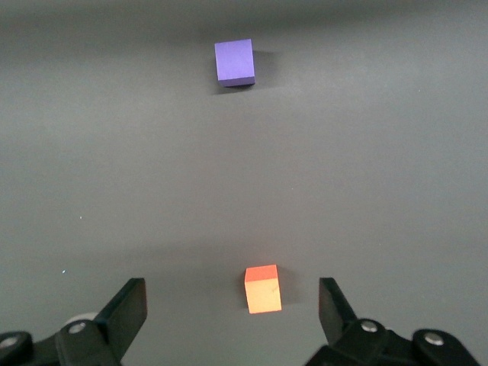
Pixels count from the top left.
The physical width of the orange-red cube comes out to 2.5 inches.
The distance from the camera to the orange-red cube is 21.2 inches.
